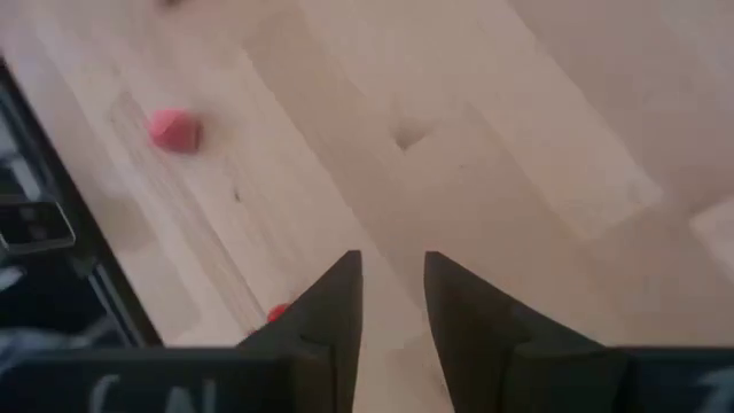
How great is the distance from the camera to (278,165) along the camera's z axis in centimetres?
24.9

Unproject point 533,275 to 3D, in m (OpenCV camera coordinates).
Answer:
(0.093, 0.038, 0.206)

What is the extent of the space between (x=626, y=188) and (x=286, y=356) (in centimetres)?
21.1

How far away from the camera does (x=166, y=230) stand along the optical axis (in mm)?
279

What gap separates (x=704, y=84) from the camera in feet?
0.585

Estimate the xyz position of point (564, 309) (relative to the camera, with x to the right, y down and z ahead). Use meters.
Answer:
(0.109, 0.056, 0.202)

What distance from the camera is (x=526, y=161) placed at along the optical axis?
0.203 meters

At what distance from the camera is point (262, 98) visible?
0.250 meters

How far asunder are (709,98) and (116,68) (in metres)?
0.382

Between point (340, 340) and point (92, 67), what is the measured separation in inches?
13.56

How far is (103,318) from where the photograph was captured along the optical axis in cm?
29.8

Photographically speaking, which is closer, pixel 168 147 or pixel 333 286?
pixel 333 286

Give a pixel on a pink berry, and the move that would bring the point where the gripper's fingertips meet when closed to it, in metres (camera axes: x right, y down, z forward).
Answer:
(173, 130), offset (-0.140, -0.070, 0.140)

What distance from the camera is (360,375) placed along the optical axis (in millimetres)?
238

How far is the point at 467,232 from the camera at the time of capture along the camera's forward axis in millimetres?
215

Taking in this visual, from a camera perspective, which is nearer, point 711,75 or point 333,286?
point 333,286

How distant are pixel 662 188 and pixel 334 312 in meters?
0.198

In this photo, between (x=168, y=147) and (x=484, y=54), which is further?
(x=168, y=147)
